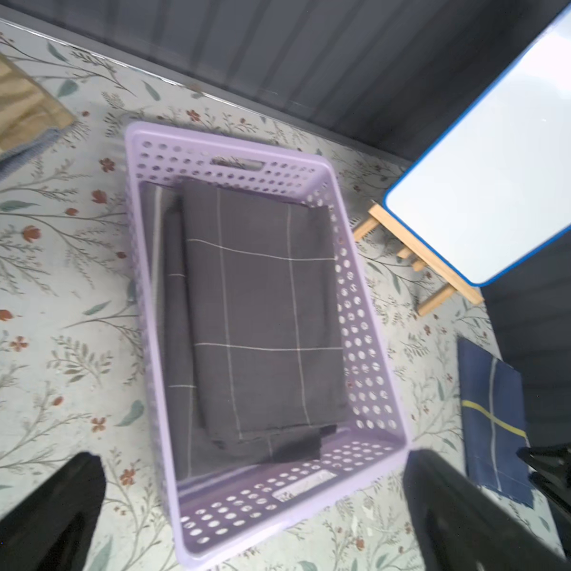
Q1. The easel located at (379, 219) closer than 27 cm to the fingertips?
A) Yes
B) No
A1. B) No

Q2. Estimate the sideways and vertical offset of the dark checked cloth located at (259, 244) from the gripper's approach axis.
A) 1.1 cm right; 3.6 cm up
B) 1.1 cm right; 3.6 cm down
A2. B) 1.1 cm right; 3.6 cm down

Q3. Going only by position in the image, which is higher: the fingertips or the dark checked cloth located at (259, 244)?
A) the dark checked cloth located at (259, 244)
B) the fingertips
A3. A) the dark checked cloth located at (259, 244)

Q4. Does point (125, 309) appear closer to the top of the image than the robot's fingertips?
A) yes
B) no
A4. A) yes

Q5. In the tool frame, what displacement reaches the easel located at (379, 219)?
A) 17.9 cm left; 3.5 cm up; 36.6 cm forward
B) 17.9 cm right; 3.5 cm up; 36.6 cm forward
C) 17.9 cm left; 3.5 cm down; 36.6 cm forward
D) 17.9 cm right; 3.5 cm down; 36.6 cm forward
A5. D) 17.9 cm right; 3.5 cm down; 36.6 cm forward

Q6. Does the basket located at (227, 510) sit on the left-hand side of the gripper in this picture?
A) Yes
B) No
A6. A) Yes

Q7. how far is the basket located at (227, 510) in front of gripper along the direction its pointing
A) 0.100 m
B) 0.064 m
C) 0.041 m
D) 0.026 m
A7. A) 0.100 m

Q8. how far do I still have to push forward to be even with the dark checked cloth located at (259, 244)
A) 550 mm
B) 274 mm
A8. B) 274 mm

